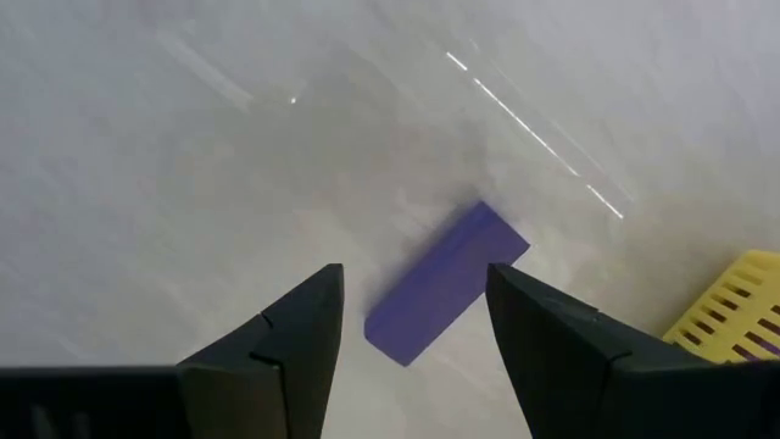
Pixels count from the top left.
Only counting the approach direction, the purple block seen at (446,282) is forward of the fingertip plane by 45 mm.
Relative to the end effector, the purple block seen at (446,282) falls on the right.
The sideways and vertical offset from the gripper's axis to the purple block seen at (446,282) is 13 mm right and 26 mm down.
